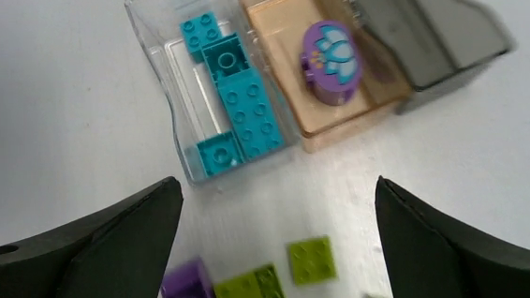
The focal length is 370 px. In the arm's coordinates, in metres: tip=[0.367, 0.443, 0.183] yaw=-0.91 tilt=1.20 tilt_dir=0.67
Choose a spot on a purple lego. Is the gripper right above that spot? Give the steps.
Purple lego: pixel (187, 294)
Spot straight below the gripper: (287, 225)
Error right in the picture ≈ -0.072 m
Error up in the picture ≈ -0.052 m
Picture right, in the arm's axes = (cos(yaw), sin(yaw)) = (cos(-0.91), sin(-0.91)) = (0.614, -0.790)
Picture up, in the arm's axes = (-sin(yaw), cos(yaw)) = (0.790, 0.614)
Move = error right × picture right + error up × picture up = -0.072 × (0.614, -0.790) + (-0.052) × (0.790, 0.614) = (-0.085, 0.025) m
New position = tip + move = (0.367, 0.443) + (-0.085, 0.025) = (0.282, 0.468) m
Length of the move = √((-0.085)² + 0.025²) = 0.089 m
Lined up (within 0.02 m)? 0.089 ≥ 0.02, so no
